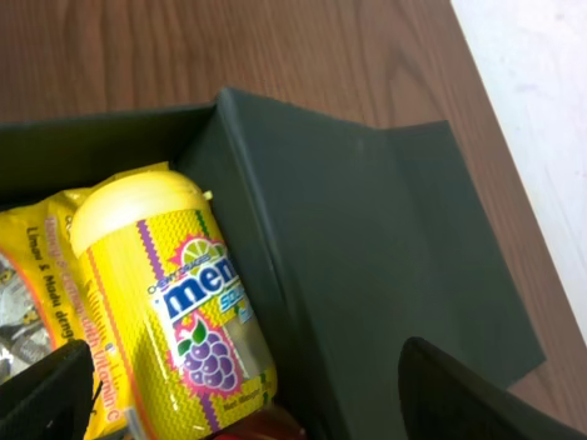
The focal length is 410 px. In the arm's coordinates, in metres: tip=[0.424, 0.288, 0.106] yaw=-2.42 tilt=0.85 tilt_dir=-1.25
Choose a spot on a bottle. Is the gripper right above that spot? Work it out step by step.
Bottle: pixel (170, 311)
Where the gripper would land: (189, 369)
Gap right in the picture ~ -0.007 m
Gap up in the picture ~ 0.018 m
Picture right, in the arm's axes = (cos(yaw), sin(yaw)) = (cos(-2.42), sin(-2.42)) = (-0.751, -0.661)
Picture up, in the arm's axes = (-sin(yaw), cos(yaw)) = (0.661, -0.751)
Move = gap right * picture right + gap up * picture up = -0.007 * (-0.751, -0.661) + 0.018 * (0.661, -0.751) = (0.017, -0.009) m
Target = tip + move = (0.424, 0.288) + (0.017, -0.009) = (0.441, 0.279) m
Distance to move = sqrt(0.017**2 + (-0.009)**2) = 0.019 m
Lined up (within 0.02 m)? 0.019 < 0.02, so yes
